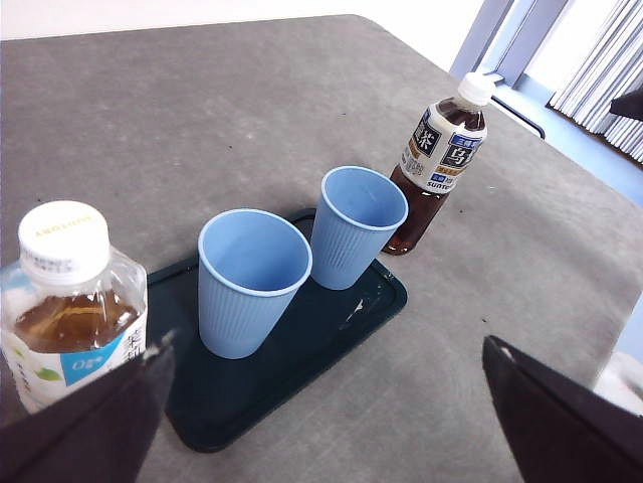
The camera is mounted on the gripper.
How far is the point at x=179, y=275 from me, looking through this camera in m? 0.429 m
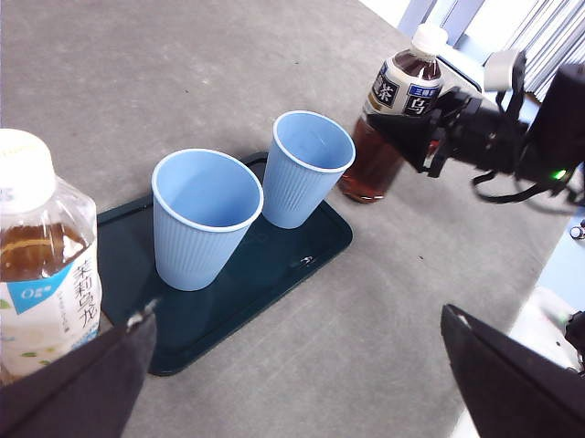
How far is the point at x=467, y=421 from me, looking through this camera in m? 0.396 m
